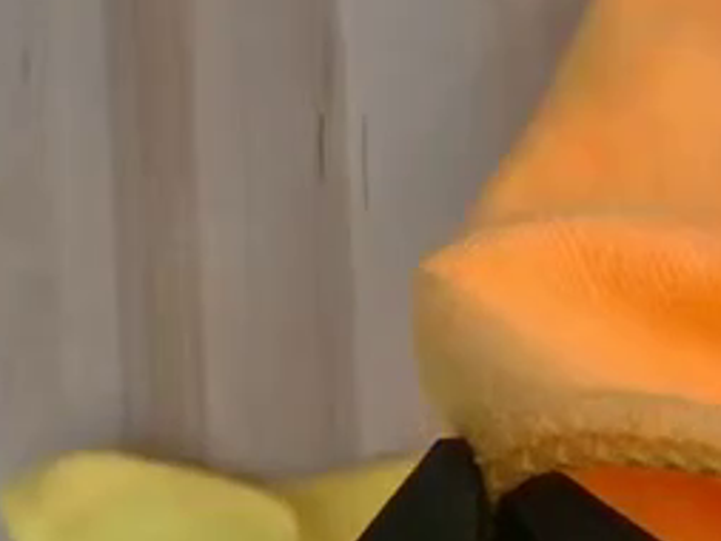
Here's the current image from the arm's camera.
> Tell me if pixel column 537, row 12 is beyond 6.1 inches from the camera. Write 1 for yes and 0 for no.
1
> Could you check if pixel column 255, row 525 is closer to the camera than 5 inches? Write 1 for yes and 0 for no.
0
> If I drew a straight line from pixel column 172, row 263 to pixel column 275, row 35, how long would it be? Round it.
Around 3 inches, point to point.
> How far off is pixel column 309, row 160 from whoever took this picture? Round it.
About 10 inches.
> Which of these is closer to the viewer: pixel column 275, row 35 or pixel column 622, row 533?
Pixel column 622, row 533, it seems.
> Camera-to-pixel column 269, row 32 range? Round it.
11 inches.
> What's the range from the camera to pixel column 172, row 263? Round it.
11 inches or so.
